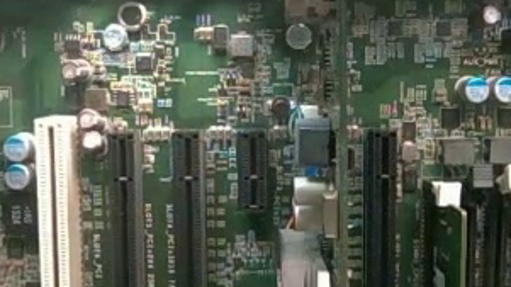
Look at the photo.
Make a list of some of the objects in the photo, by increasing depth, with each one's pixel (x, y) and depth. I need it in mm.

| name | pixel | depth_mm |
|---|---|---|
| blue silver capacitor | [19, 146] | 209 |
| blue silver capacitor | [17, 177] | 210 |
| blue silver capacitor | [469, 89] | 211 |
| black PCI slot | [252, 146] | 215 |

